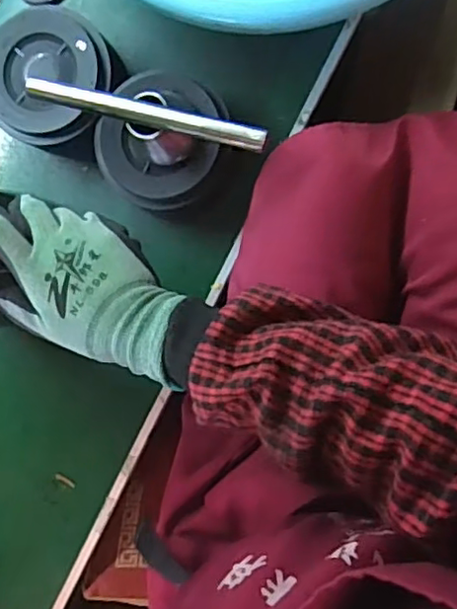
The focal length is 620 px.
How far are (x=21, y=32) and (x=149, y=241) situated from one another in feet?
0.734

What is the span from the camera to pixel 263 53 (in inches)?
23.53

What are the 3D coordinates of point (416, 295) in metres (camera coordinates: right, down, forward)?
(0.156, -0.007, 0.518)

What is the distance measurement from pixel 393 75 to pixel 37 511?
61.0 cm

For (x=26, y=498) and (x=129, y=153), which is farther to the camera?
(x=26, y=498)

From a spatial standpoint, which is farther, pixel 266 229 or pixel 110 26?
pixel 110 26

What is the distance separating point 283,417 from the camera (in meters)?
0.352

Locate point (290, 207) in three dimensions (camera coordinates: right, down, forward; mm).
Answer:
(50, -78, 501)

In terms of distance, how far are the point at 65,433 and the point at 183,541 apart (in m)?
0.190

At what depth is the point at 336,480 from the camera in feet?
1.207

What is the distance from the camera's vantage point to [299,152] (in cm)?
49.5

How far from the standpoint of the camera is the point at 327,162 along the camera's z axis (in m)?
0.484

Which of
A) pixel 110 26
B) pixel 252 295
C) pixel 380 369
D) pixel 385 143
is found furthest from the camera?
pixel 110 26

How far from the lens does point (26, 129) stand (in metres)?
0.552

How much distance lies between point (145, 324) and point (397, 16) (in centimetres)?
50.3

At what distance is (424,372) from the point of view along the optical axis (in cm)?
32.7

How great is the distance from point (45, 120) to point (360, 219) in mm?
293

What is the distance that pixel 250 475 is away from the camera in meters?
0.478

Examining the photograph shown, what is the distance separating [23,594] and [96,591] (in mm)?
76

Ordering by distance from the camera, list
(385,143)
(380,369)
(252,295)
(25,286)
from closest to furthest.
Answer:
(380,369) → (252,295) → (25,286) → (385,143)

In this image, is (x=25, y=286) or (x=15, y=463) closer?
(x=25, y=286)

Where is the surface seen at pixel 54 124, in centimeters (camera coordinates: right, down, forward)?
(-15.7, -16.2, 55.1)

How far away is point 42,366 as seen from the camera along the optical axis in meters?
0.633
